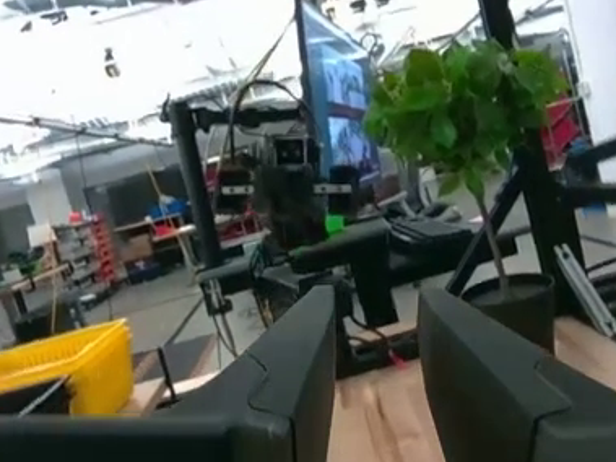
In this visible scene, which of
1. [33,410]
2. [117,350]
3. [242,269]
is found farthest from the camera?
[242,269]

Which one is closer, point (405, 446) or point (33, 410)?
point (33, 410)

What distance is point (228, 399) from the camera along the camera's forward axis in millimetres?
63

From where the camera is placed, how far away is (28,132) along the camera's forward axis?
16.105ft

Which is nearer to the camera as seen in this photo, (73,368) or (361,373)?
(73,368)

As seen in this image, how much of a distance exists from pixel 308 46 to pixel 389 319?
0.626m

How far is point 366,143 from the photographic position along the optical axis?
1.505 meters

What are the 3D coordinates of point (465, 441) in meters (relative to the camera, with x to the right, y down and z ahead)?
(0.024, 0.032, 0.079)

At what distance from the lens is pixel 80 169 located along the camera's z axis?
505.7 cm

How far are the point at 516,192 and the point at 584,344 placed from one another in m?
0.232

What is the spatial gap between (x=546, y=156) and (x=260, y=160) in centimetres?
44.0

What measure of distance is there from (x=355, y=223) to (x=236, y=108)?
0.423 meters

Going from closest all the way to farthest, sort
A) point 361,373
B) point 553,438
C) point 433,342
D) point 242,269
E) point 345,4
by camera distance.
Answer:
point 553,438 → point 433,342 → point 361,373 → point 242,269 → point 345,4

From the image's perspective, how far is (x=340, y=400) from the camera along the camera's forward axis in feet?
2.379

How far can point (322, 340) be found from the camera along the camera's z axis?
8.1 centimetres

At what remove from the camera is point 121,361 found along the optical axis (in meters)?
0.530

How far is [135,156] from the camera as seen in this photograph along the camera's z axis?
5.156 m

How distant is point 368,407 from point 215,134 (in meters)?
0.834

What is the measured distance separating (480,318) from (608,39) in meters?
4.539

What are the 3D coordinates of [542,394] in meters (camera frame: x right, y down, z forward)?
(0.028, 0.020, 0.062)

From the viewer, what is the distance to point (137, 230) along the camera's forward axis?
5.165 meters

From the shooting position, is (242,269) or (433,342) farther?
(242,269)

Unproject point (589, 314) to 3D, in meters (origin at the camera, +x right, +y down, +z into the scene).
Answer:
(0.400, 0.119, 0.732)
